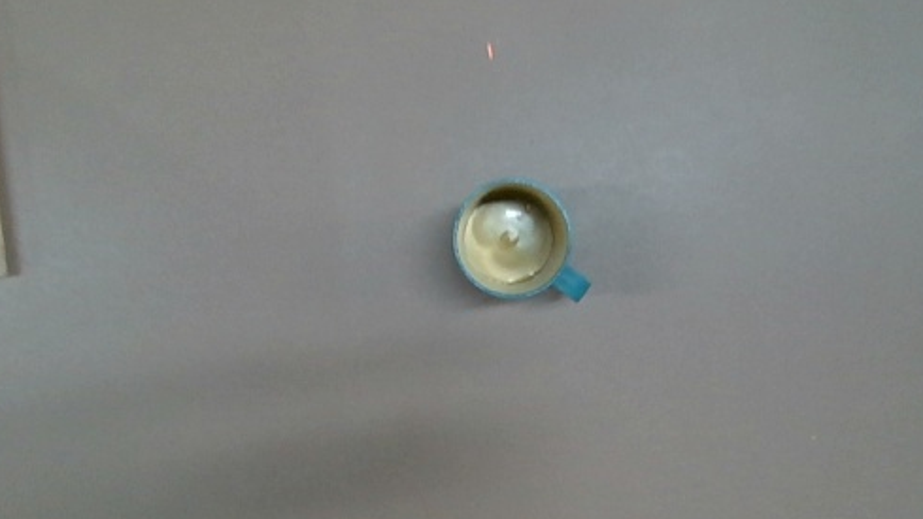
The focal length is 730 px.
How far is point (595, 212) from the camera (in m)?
0.600
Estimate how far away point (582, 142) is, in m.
0.596
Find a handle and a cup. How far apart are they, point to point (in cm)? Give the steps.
Handle: pixel (570, 284), depth ≈ 57.9 cm
Cup: pixel (512, 240), depth ≈ 59.8 cm
Offset across the image ≈ 5.8 cm
Depth offset = 59.8 - 57.9 = 1.9 cm
Distance = sqrt(offset across the image^2 + depth offset^2) = sqrt(5.8^2 + 1.9^2) = 6.1 cm
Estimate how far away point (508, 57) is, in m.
0.592
